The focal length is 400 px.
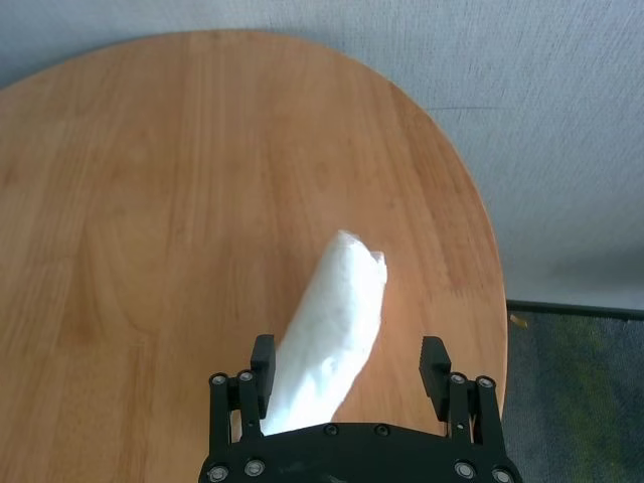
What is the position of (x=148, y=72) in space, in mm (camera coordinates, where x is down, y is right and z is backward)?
(-179, -182, -413)

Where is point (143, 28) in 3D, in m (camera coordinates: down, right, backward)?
(-0.244, -0.202, -0.445)

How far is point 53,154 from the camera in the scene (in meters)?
0.372

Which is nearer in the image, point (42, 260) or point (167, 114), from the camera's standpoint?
point (42, 260)

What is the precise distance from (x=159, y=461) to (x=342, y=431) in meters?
0.170

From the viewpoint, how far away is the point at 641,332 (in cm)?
94.1

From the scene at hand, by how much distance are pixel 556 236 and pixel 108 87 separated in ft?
2.330

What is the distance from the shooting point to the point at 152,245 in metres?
0.304

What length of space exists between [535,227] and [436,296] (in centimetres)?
52.2

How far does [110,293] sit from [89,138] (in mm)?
176

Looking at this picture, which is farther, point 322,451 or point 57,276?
point 57,276

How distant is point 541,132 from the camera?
0.498m

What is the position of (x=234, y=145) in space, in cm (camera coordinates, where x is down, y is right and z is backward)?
(-8.5, -7.5, -34.2)

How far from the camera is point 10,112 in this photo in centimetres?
41.5

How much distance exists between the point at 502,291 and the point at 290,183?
17.1 centimetres

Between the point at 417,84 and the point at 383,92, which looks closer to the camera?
the point at 383,92

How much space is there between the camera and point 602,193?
58.1cm

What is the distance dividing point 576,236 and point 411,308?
58.3 centimetres

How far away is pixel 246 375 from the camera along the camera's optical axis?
142 mm

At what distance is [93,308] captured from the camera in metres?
0.284

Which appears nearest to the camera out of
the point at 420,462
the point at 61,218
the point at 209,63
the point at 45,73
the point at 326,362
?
the point at 420,462

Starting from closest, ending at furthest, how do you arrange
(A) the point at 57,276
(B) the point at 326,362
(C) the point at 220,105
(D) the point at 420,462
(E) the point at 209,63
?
(D) the point at 420,462, (B) the point at 326,362, (A) the point at 57,276, (C) the point at 220,105, (E) the point at 209,63

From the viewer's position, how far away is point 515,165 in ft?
1.821
